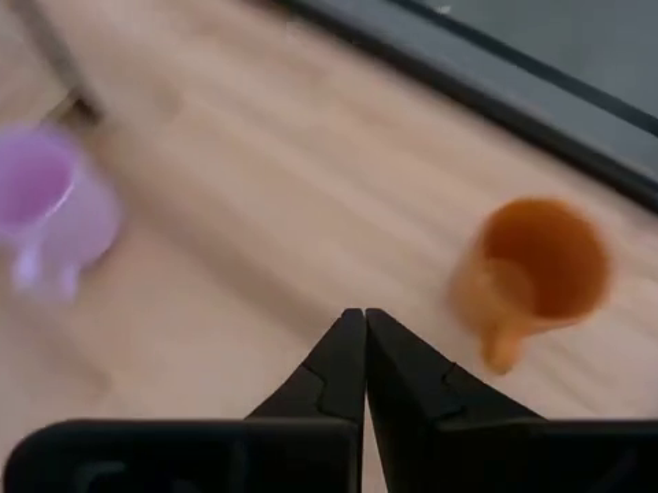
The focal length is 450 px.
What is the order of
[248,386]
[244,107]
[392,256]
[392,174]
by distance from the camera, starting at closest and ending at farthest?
[248,386]
[392,256]
[392,174]
[244,107]

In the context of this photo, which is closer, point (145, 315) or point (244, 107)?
point (145, 315)

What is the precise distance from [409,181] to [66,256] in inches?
11.60

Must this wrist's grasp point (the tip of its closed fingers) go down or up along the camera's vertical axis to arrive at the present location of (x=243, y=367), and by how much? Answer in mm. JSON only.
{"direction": "down", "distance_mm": 76}

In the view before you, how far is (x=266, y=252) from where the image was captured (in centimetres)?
38.8

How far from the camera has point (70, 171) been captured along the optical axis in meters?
0.332

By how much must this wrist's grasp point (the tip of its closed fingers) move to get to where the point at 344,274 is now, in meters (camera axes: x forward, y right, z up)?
(0.272, 0.004, -0.004)

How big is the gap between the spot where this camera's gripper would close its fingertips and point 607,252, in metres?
0.243

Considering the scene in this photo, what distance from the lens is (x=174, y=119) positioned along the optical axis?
441mm

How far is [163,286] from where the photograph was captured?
0.375 m

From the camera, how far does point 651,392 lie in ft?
1.136

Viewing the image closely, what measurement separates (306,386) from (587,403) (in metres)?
0.357

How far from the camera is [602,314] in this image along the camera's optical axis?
1.215 ft

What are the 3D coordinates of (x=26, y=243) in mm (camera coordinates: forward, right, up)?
(300, -206, 2)

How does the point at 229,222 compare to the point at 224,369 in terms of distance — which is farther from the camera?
the point at 229,222

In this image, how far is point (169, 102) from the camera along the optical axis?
450 mm

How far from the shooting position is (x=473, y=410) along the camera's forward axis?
61 mm

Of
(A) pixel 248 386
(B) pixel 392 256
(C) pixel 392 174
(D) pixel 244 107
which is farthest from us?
(D) pixel 244 107

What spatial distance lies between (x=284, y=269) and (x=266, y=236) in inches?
1.38

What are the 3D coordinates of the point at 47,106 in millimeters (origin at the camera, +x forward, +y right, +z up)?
(392, -250, 125)

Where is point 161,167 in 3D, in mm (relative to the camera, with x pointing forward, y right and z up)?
(420, -158, 74)

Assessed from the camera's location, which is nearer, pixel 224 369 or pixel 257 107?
pixel 224 369

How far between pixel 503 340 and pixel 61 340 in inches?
13.23

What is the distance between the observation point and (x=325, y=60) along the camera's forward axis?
0.473 meters

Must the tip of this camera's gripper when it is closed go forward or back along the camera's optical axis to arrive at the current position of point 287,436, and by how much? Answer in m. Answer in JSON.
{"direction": "back", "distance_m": 0.074}

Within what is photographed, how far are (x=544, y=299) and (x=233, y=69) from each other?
0.371 metres

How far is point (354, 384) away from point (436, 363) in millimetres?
16
